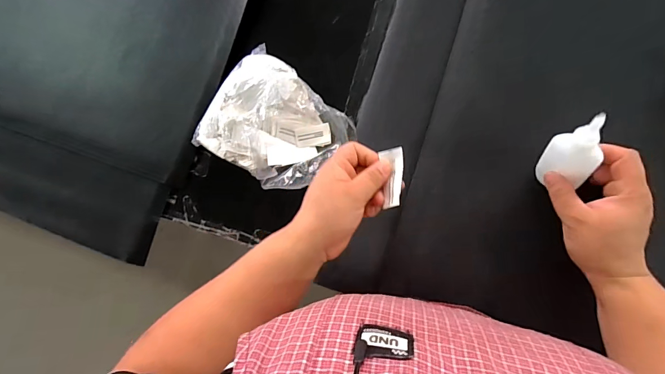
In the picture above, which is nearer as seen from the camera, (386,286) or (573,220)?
(573,220)

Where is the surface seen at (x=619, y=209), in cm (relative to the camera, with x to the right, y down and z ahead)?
(26.5, 2.1, 33.5)

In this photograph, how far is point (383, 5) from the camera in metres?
0.520

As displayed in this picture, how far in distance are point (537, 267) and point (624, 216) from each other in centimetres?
10.3

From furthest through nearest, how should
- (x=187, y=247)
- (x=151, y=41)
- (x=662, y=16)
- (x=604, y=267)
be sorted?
(x=187, y=247) > (x=151, y=41) > (x=662, y=16) > (x=604, y=267)

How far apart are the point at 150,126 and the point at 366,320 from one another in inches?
17.28

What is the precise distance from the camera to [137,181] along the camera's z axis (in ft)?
1.724

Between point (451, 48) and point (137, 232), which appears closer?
point (451, 48)

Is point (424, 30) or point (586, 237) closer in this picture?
point (586, 237)

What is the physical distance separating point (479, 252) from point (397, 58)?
0.274 meters

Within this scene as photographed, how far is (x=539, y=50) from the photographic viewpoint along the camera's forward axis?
0.440 meters

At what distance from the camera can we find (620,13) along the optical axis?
42.4cm

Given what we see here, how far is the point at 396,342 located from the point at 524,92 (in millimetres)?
354

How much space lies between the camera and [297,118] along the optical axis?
0.494 metres

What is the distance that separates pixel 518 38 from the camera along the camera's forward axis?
1.450 ft

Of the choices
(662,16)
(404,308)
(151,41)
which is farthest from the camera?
(151,41)

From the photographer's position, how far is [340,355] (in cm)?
22.8

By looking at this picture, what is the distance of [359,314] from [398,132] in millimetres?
267

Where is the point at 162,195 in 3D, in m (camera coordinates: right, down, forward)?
(-0.245, 0.013, 0.521)

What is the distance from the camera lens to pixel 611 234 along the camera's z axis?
0.334 m

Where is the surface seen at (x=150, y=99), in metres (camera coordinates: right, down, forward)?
(-0.268, -0.129, 0.533)

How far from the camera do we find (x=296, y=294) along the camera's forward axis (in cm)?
36.5
